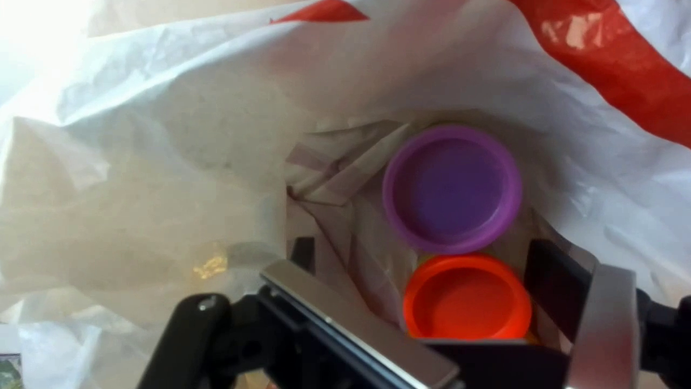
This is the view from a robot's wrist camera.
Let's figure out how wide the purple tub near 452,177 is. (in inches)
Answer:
1.9 inches
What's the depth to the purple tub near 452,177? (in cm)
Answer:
14.6 centimeters
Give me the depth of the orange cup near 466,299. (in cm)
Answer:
16.6 centimeters
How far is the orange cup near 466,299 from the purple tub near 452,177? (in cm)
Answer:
5.5 centimeters
